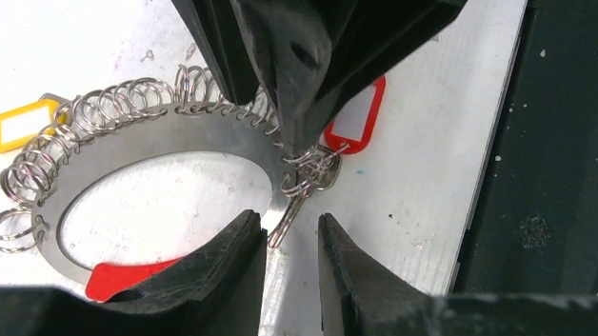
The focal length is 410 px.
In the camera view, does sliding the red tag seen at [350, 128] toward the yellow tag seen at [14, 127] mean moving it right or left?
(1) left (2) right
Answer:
(1) left
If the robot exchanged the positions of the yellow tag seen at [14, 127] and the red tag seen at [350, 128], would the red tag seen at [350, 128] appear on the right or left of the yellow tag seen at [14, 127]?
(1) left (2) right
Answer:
(1) left
